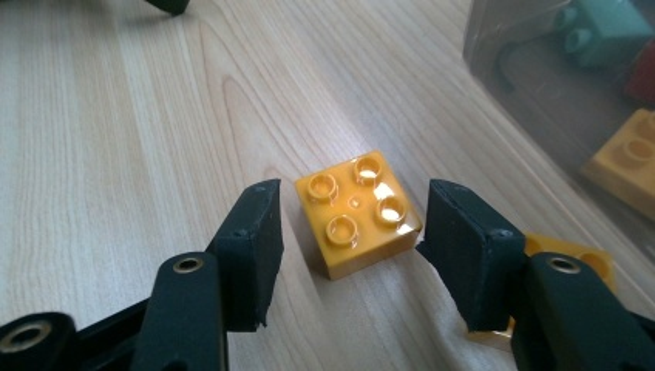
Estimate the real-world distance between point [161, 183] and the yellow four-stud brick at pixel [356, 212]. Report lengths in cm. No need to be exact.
8 centimetres
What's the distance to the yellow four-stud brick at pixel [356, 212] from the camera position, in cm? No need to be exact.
10 centimetres
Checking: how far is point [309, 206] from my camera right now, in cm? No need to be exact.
11 centimetres
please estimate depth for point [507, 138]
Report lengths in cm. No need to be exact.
14 centimetres
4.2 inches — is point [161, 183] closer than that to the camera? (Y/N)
N
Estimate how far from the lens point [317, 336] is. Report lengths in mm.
106 millimetres
